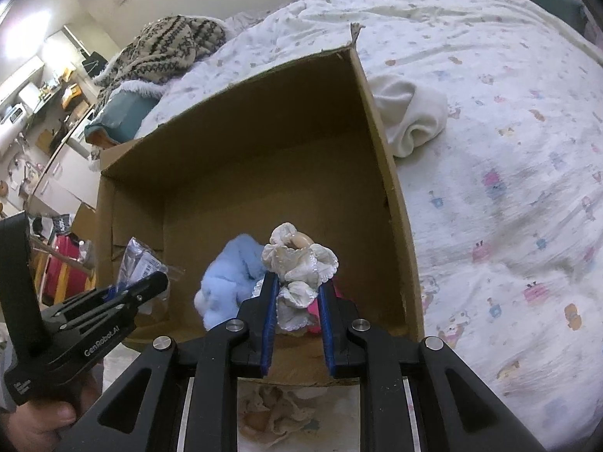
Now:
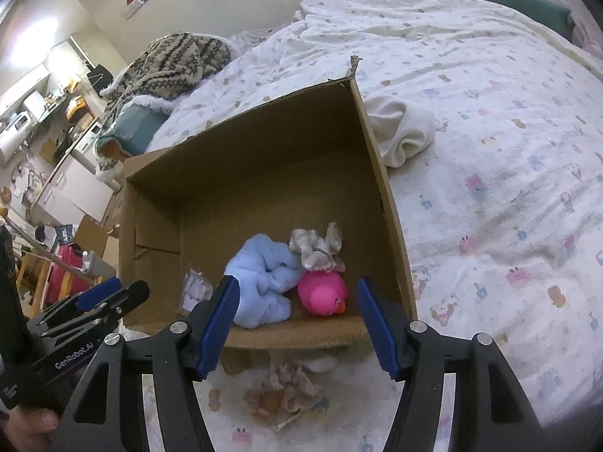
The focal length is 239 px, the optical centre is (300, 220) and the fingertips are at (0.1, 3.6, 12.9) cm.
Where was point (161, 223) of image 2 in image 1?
[142, 220]
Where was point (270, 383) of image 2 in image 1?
[254, 405]
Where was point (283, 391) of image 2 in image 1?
[269, 412]
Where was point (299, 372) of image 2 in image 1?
[285, 397]
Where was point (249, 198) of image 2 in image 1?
[235, 190]
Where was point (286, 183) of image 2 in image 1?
[276, 173]
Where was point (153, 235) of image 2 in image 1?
[132, 233]
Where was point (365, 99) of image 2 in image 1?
[368, 77]
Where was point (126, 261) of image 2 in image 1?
[103, 263]
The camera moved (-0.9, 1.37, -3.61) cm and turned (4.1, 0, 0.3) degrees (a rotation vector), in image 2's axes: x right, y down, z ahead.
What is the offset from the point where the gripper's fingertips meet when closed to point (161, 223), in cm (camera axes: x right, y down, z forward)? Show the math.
Same point in image 1: (142, 220)
Lens distortion: too large to triangulate
Depth by eye ≈ 28.6 cm
Right of the camera ≈ -18.8 cm
Down from the camera ≈ 0.5 cm
From the fingertips = (right, down, depth) - fingertips = (-18.8, 0.5, 28.6) - (0.1, 3.6, 12.9) = (-18.9, -3.1, 15.7) cm
Is that point where the fingertips would close? no
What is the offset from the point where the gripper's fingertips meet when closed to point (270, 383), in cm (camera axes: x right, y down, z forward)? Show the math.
Same point in image 1: (254, 405)
Lens distortion: too large to triangulate
Depth by eye ≈ 16.7 cm
Right of the camera ≈ -2.5 cm
Down from the camera ≈ 13.9 cm
From the fingertips = (right, down, depth) - fingertips = (-2.5, 13.9, 16.7) - (0.1, 3.6, 12.9) = (-2.6, 10.3, 3.8) cm
Is that point where the fingertips would close? no
